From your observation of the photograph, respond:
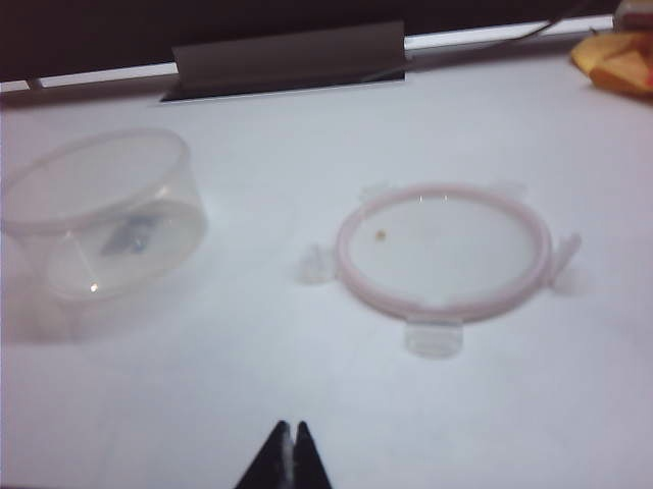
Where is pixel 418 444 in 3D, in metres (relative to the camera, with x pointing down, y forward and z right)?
(0.100, 0.231, 0.043)

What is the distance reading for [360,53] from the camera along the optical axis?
2.334 ft

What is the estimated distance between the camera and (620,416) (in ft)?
0.747

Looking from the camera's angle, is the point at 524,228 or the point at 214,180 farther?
the point at 214,180

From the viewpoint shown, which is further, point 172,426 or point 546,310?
point 546,310

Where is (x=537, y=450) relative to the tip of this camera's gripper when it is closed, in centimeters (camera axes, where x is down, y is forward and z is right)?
(6.1, 12.5, 10.6)

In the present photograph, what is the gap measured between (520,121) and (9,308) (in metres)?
0.504

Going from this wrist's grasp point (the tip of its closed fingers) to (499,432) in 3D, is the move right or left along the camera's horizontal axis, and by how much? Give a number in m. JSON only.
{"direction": "right", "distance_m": 0.091}

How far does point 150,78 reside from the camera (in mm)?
820

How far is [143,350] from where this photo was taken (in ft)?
1.014

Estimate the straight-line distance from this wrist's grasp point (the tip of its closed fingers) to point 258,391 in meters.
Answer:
0.185

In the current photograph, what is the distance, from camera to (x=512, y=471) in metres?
0.215

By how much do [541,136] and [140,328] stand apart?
1.327ft

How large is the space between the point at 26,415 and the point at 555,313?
0.327 m

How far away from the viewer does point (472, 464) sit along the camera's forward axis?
0.722 ft

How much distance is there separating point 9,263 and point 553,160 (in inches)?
19.62

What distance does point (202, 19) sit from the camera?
0.733 metres

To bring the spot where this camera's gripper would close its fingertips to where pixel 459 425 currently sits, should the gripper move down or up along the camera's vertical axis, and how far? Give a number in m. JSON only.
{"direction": "down", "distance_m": 0.055}

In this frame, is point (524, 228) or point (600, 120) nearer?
point (524, 228)

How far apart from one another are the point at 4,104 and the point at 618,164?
0.953 metres

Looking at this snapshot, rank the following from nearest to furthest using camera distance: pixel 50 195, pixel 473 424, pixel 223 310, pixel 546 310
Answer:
pixel 473 424, pixel 546 310, pixel 223 310, pixel 50 195

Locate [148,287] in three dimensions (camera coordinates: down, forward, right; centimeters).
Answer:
(3.5, 36.2, -14.3)

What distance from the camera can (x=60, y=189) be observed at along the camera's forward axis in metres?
0.389

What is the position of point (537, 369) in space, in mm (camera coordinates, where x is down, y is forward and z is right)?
(69, 256, 112)

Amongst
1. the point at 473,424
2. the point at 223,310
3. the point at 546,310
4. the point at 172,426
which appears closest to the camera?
the point at 473,424

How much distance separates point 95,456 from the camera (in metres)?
0.252

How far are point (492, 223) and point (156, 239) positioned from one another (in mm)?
283
